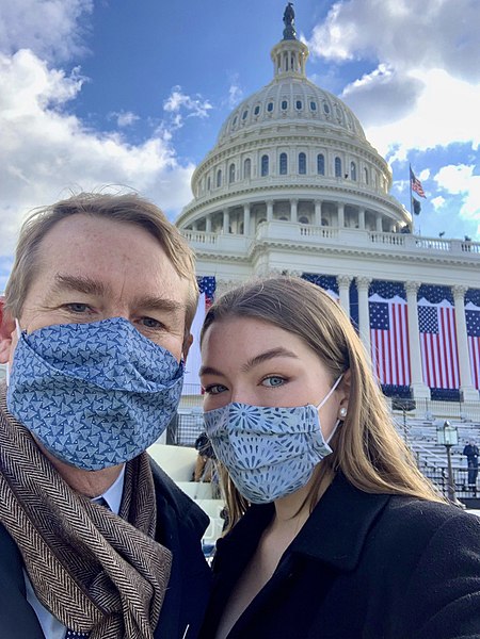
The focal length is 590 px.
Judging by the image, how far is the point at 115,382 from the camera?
201 cm

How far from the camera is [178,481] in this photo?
50.2ft

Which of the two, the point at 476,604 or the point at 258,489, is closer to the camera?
the point at 476,604

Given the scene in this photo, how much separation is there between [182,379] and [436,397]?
34.8m

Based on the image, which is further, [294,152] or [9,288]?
[294,152]

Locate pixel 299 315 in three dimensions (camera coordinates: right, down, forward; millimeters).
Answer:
(249, -16, 2500)

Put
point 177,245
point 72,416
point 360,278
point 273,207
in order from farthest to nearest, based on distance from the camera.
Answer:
1. point 273,207
2. point 360,278
3. point 177,245
4. point 72,416

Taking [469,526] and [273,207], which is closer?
[469,526]

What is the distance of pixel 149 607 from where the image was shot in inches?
75.5

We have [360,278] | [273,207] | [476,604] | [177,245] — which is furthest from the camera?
[273,207]

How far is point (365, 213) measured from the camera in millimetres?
55688

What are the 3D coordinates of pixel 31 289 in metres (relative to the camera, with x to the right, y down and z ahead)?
(-0.76, -0.11, 2.15)

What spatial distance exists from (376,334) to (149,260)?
32.7 meters

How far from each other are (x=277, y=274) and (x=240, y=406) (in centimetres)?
80

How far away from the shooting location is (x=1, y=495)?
1.74m

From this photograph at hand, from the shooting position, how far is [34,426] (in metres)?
1.94

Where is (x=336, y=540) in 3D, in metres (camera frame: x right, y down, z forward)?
(0.33, 0.75, 2.00)

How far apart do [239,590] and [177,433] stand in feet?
67.7

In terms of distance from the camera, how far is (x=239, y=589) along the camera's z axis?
2.49 metres

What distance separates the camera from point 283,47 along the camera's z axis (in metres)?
73.2

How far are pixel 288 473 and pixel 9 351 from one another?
4.03 feet

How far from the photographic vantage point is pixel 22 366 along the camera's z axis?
2059 millimetres

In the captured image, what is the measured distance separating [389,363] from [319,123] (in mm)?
35806
